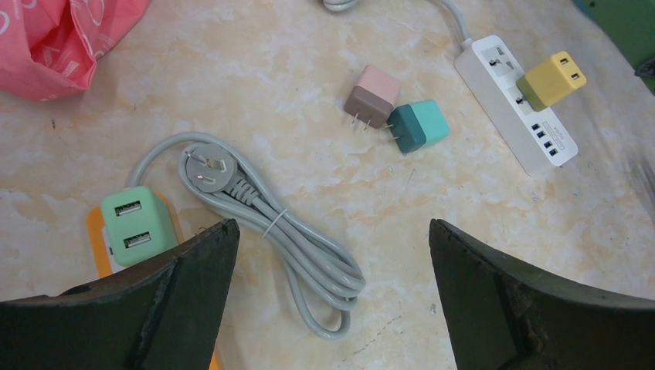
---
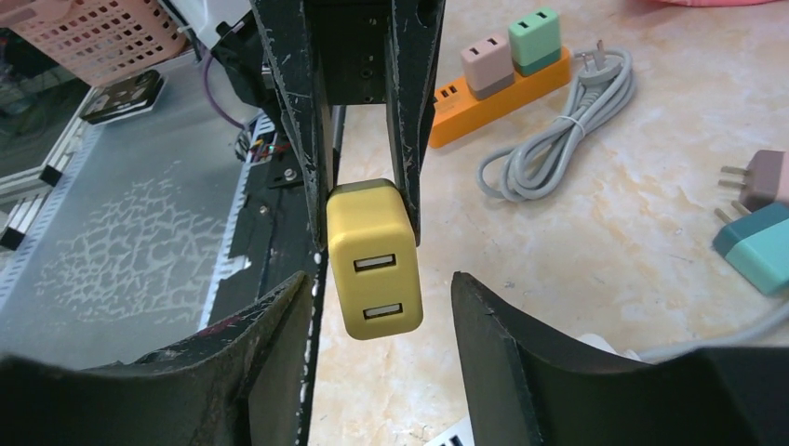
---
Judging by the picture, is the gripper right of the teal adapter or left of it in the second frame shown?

left

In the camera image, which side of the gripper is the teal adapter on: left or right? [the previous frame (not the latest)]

left

